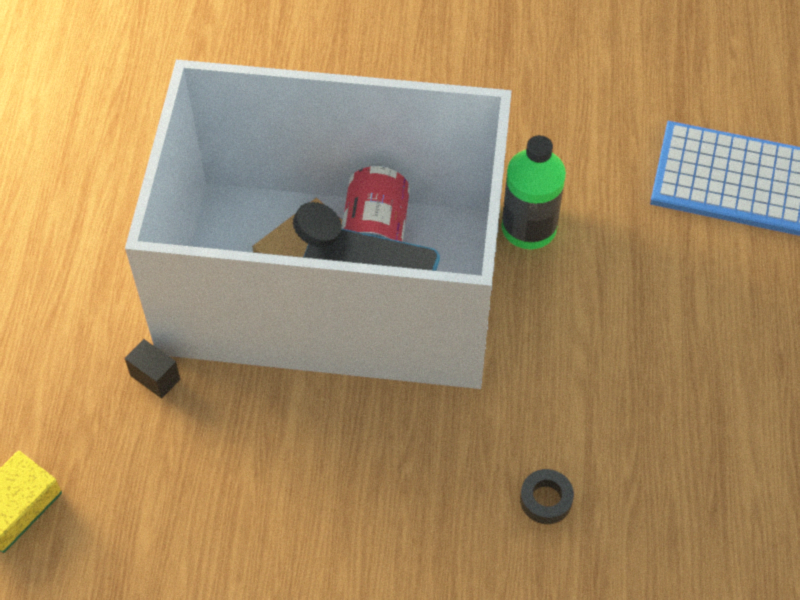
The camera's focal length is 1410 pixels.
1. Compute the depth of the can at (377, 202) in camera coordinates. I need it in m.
1.65
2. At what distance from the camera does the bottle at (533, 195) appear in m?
1.63
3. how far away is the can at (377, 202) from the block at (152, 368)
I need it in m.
0.32
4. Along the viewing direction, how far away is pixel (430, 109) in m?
1.60
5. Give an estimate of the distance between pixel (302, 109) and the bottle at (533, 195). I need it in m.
0.28
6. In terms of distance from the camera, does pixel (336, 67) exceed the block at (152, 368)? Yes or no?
yes
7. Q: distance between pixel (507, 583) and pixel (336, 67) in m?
0.75
